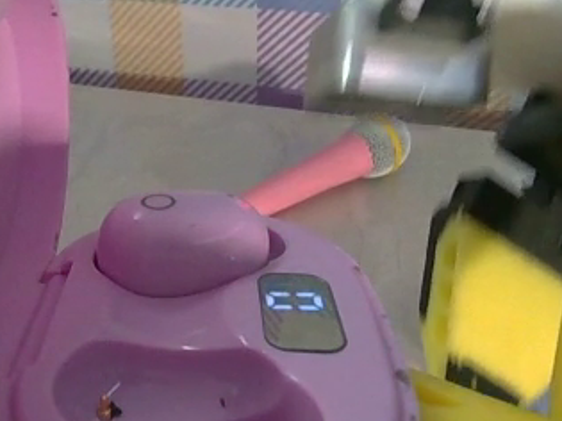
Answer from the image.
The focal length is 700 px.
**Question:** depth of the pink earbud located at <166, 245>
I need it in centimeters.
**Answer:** ~7.8 cm

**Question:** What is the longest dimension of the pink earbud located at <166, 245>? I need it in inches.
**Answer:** ~0.8 in

